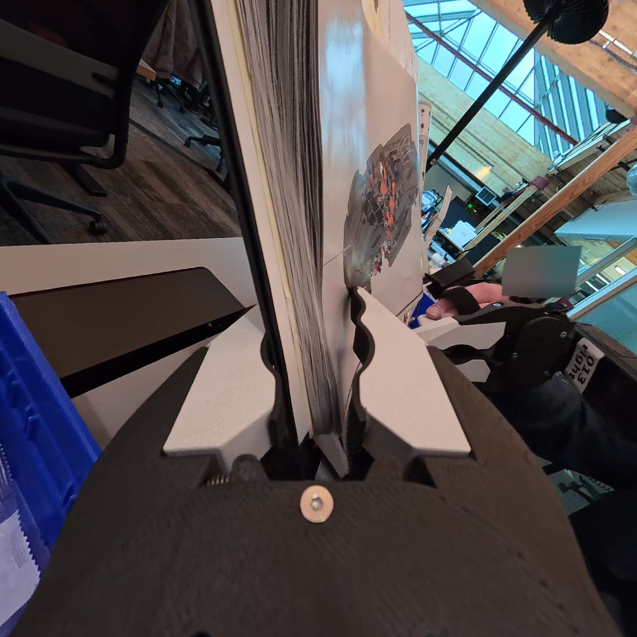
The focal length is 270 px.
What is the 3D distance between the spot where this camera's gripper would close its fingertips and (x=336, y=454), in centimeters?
16.3

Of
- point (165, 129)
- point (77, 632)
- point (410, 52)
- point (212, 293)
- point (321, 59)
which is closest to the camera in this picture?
point (77, 632)

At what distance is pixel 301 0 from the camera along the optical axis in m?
0.088

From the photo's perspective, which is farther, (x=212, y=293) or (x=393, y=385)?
(x=212, y=293)

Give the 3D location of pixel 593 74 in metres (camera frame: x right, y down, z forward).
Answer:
(3.046, -2.708, 2.961)

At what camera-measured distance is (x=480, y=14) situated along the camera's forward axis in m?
4.647

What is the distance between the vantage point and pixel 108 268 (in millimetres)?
315

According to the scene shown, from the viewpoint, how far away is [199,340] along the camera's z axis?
0.331 meters

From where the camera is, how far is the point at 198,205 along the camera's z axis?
6.596ft

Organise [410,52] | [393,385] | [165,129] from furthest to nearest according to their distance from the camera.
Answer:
1. [165,129]
2. [410,52]
3. [393,385]

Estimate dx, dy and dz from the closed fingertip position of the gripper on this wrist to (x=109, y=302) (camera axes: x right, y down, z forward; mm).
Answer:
(-226, -2, 137)

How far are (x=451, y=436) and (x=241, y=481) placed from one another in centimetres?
4.9

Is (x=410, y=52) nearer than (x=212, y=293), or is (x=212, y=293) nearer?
(x=410, y=52)

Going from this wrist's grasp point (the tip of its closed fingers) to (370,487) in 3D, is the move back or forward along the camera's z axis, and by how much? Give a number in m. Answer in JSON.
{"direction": "back", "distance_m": 0.100}

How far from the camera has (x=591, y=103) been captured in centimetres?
419.7

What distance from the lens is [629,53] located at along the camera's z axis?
2799 mm

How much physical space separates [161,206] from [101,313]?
5.916 feet

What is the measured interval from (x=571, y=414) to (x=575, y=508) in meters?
3.178

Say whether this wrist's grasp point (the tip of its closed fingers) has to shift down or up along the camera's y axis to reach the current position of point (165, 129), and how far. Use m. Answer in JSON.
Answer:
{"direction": "up", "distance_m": 1.855}

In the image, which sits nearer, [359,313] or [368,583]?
[368,583]

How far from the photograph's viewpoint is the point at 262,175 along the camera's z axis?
8.3 centimetres

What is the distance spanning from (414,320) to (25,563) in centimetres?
73.1

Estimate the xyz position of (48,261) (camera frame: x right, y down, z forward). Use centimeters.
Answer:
(-28.2, -6.0, 28.0)

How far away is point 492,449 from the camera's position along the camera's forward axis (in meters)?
0.062

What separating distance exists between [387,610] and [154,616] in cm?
3.3

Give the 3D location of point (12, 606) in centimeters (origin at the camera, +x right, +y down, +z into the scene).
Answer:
(-14.4, 13.5, 12.5)

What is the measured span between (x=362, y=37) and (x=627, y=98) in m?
4.883
